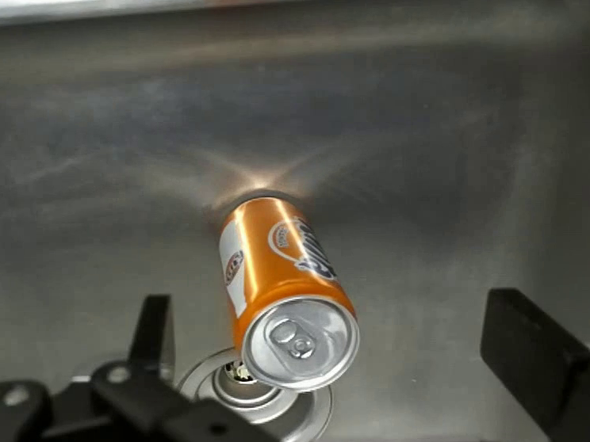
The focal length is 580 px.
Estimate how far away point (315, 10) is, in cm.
29.0
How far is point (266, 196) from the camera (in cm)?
34.0
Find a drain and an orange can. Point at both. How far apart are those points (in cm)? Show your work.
Drain: at (289, 412), depth ≈ 43.8 cm
Orange can: at (296, 327), depth ≈ 25.7 cm
Offset in the image plane ≈ 9.1 cm
Depth offset = 43.8 - 25.7 = 18.1 cm
Total distance = √(offset in the image plane² + depth offset²) = √(9.1² + 18.1²) = 20.3 cm
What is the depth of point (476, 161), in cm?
33.5
